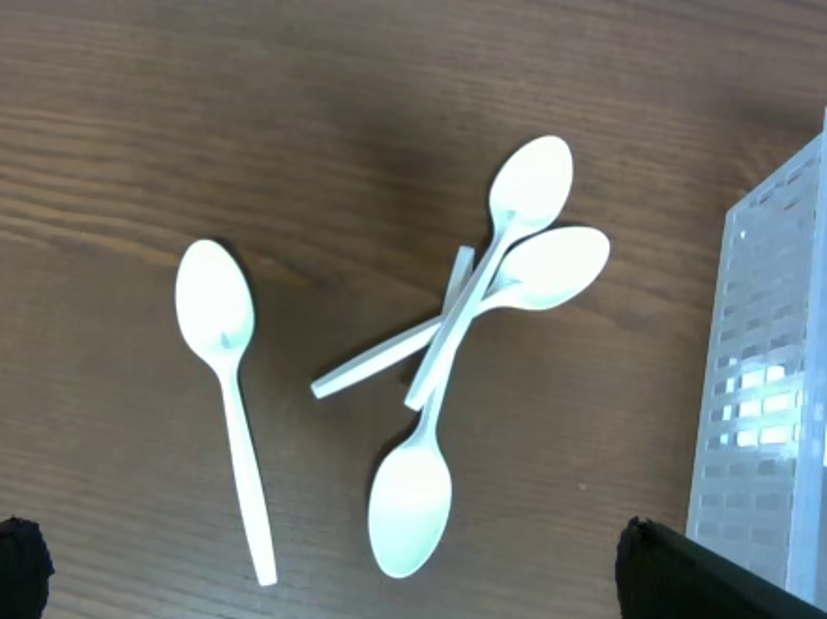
Are the gripper and the spoon at <214, 306> aligned to within 0.03 metres? Return JSON. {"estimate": false}
how far forward along the gripper's pointing direction is the spoon at <214, 306> relative to the finger tips
Measure in metres. Return JSON. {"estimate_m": 0.208}
